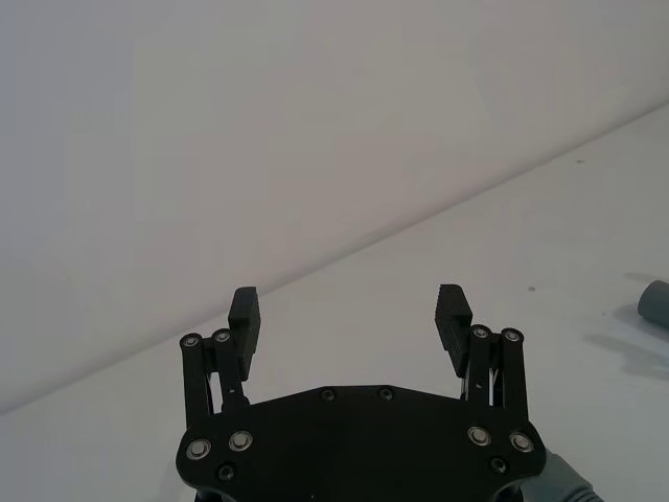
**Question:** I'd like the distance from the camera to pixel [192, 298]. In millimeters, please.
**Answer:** I'd estimate 370 mm.

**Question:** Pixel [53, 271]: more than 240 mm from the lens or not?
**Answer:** Yes

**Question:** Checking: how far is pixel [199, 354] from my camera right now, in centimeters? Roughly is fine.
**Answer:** Pixel [199, 354] sits about 14 cm away.

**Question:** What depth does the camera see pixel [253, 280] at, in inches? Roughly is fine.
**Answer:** I'd say 15 in.

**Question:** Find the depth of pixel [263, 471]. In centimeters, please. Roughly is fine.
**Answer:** 9 cm.

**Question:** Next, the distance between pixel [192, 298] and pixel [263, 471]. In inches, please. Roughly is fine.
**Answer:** Approximately 12 in.

